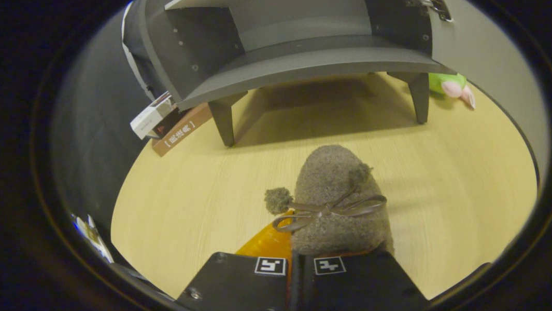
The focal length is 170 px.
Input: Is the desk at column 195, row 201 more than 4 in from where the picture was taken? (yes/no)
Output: yes
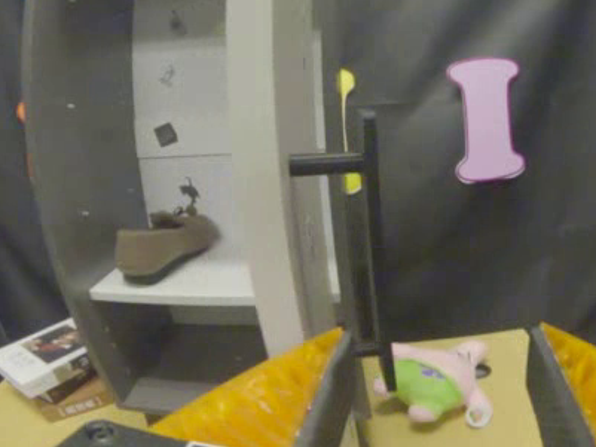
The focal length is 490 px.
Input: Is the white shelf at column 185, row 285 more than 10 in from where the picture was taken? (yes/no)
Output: yes
